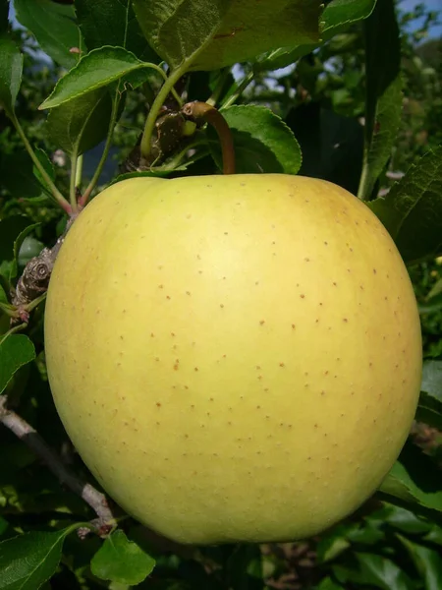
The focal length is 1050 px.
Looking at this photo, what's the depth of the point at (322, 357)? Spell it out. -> twenty-one centimetres
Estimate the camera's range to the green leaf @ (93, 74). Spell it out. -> twenty-one centimetres
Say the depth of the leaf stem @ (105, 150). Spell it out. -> twenty-four centimetres
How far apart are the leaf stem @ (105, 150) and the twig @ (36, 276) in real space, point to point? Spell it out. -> three centimetres
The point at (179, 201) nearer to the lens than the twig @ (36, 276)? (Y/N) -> Y
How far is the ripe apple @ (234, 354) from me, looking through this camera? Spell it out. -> twenty centimetres
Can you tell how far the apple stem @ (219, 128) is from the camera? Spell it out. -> twenty-three centimetres
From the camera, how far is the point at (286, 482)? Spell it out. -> twenty-one centimetres
